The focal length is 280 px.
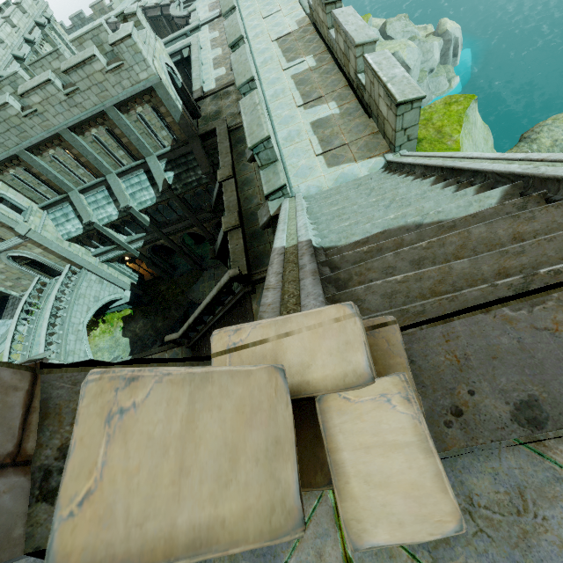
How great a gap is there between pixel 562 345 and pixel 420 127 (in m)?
8.68

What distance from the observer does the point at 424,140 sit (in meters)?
7.66

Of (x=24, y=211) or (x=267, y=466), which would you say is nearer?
(x=267, y=466)

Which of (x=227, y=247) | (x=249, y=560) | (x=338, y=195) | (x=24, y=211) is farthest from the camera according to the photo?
(x=24, y=211)

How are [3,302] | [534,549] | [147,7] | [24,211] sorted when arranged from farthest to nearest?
[147,7], [3,302], [24,211], [534,549]

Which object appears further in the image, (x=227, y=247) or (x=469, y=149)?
(x=227, y=247)

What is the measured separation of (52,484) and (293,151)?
8.85m

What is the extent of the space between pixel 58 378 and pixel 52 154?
896 inches

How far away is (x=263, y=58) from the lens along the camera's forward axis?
11.5 metres

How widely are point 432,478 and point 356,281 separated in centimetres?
179

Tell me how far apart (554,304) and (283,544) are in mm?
1722

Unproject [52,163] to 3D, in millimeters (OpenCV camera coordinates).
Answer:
(-14679, -7579, 18031)

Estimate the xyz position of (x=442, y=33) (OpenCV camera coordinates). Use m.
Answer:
(19.86, -30.46, 34.62)

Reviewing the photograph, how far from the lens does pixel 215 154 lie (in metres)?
18.8

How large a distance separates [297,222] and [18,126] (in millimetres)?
20207

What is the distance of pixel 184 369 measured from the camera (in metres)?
0.97

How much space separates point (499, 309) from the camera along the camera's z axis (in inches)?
57.7

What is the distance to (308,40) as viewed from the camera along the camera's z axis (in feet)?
36.6

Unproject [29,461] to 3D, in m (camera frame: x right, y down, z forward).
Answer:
(-0.88, 0.62, 0.98)

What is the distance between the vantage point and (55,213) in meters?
20.9

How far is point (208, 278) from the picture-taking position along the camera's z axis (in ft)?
88.3

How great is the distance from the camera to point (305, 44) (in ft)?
36.3

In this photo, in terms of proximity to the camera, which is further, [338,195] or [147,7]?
[147,7]
